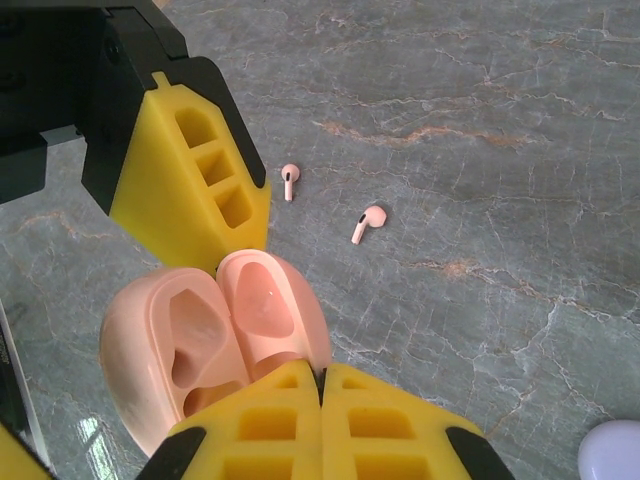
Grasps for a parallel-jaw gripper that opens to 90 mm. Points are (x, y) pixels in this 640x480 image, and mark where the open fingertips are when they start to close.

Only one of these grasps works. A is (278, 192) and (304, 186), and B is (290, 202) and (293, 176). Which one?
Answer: A

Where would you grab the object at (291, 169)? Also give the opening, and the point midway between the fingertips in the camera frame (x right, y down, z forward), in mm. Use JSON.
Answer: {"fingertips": [[273, 182], [307, 186]], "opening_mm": 35, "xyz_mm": [-30, -45, 339]}

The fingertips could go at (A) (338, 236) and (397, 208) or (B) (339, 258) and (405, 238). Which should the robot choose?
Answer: A

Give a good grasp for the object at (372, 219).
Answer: [[353, 217], [388, 240]]

